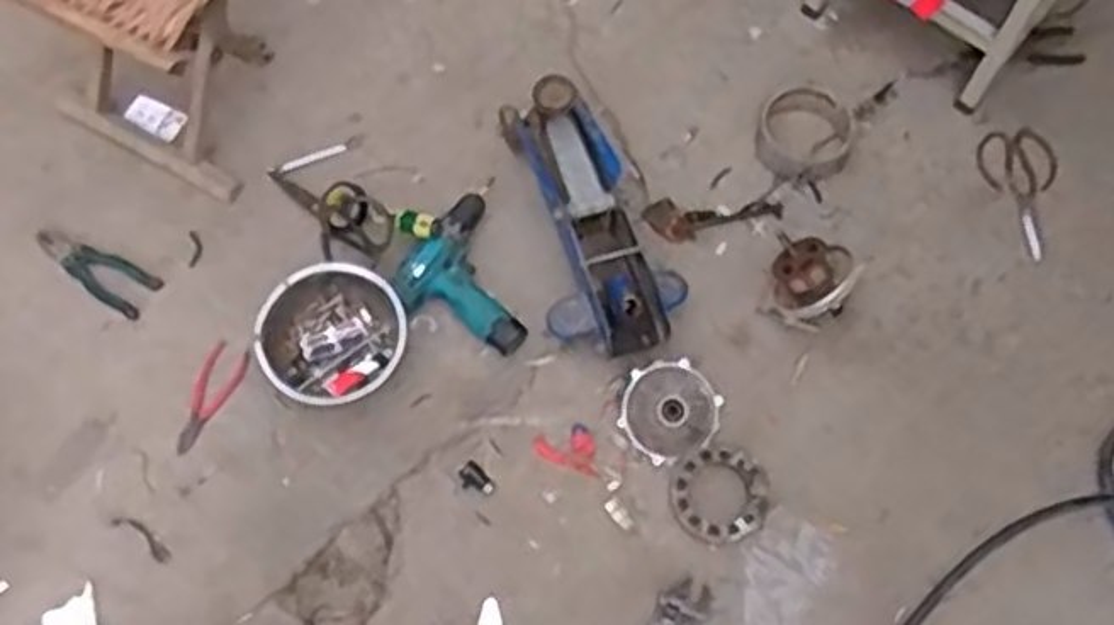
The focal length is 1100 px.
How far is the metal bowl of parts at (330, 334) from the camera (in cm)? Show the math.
Edge pixels: (252, 334), (408, 334)
Real span parallel to the image plane ≈ 19.9 cm
Span in the image = 408 - 252 = 156 px
Depth = focal length · real span / span in the image = 1100 · 19.9 / 156 = 140.3 cm
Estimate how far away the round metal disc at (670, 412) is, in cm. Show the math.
Edge pixels: (631, 370), (701, 448)
Real span parallel to the image plane ≈ 13.2 cm
Span in the image = √((701 - 631)² + (448 - 370)²) = 105 px
Depth = focal length · real span / span in the image = 1100 · 13.2 / 105 = 138.3 cm
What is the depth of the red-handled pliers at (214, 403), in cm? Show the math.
Edge pixels: (225, 346), (177, 442)
Real span parallel to the image plane ≈ 13.7 cm
Span in the image = √((225 - 177)² + (442 - 346)²) = 107 px
Depth = focal length · real span / span in the image = 1100 · 13.7 / 107 = 140.8 cm
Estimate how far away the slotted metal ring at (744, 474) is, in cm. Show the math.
Edge pixels: (667, 495), (768, 495)
Real span parallel to the image plane ≈ 12.3 cm
Span in the image = 768 - 667 = 101 px
Depth = focal length · real span / span in the image = 1100 · 12.3 / 101 = 134.0 cm
